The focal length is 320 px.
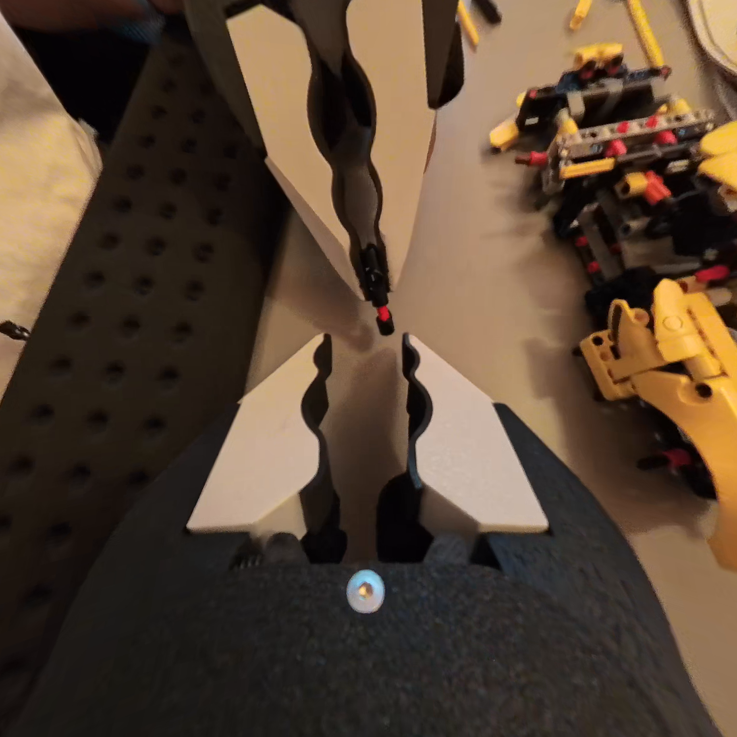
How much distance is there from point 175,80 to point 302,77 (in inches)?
5.43

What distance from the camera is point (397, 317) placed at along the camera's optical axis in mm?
171

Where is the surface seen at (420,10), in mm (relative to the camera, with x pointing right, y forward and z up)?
(17, 103, 114)

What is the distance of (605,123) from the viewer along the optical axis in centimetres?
19.0

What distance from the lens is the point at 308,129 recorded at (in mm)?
115

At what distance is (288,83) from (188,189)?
0.088 meters

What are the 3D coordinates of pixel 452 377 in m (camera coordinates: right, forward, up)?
(0.027, 0.104, -0.003)

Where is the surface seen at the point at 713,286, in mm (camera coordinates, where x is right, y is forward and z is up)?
(133, 123, 31)

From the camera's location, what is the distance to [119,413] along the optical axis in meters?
0.136

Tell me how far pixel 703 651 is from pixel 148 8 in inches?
17.42

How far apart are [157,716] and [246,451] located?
46 millimetres

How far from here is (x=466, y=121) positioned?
0.209 meters

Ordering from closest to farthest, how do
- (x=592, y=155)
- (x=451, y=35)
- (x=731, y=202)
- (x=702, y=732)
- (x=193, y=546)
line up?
(x=702, y=732) < (x=193, y=546) < (x=451, y=35) < (x=731, y=202) < (x=592, y=155)

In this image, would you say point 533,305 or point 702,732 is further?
point 533,305

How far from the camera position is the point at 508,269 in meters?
0.178

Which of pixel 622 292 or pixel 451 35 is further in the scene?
pixel 622 292

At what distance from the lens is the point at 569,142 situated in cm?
16.6

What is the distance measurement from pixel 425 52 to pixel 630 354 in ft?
0.439

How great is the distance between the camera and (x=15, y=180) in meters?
0.178

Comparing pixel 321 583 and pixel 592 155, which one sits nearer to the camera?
pixel 321 583

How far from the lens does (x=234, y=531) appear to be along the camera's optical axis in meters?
0.062

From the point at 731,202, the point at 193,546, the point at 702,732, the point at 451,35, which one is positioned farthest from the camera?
the point at 731,202

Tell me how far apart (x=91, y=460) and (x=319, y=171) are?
0.145 m
